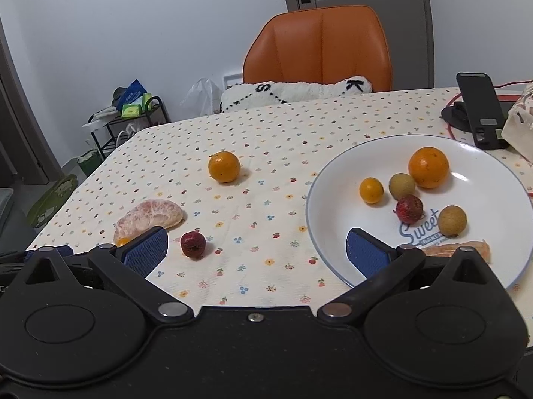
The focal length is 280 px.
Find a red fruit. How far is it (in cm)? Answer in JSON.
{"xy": [192, 243], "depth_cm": 24.6}
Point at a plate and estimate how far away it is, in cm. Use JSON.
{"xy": [338, 214], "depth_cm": 23.7}
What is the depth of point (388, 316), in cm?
5.0
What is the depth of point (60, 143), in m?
2.328
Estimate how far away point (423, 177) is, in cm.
23.1
